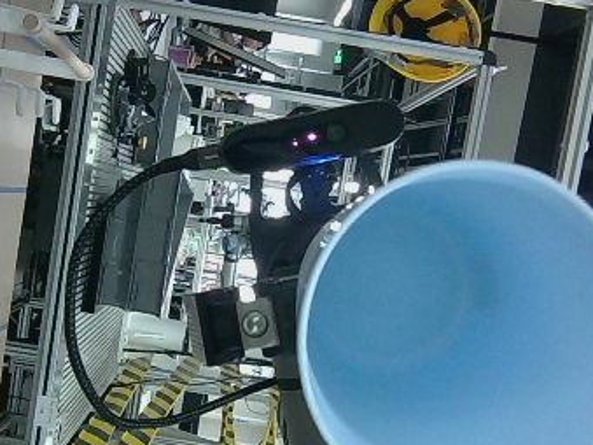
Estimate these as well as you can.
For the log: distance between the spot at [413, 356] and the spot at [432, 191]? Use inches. 2.8 in
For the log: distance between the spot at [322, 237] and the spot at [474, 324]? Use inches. 2.6 in
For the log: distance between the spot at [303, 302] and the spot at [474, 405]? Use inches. 3.1 in
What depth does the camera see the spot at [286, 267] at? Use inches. 14.0 in
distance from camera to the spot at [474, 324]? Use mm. 297 mm
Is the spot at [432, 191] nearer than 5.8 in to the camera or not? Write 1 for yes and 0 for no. 0
